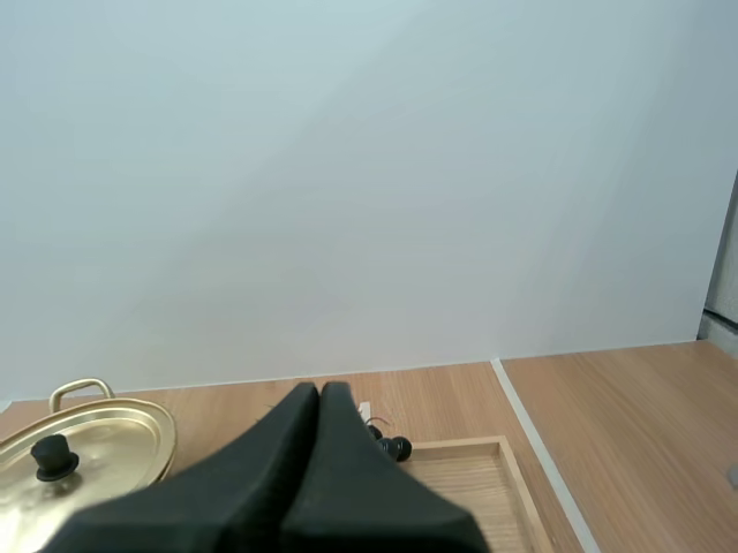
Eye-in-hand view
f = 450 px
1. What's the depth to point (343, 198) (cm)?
I'd say 46.2 cm.
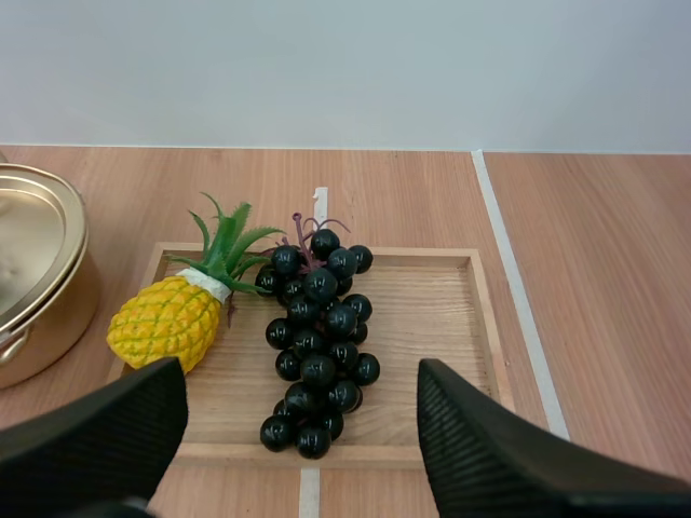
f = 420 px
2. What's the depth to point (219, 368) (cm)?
I'd say 29.0 cm.
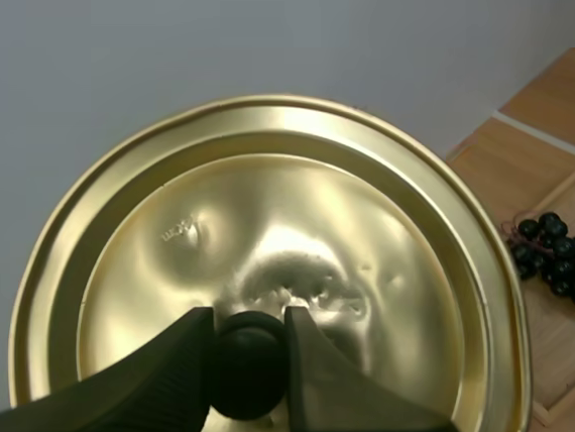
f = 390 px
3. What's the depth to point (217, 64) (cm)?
I'd say 30.1 cm.
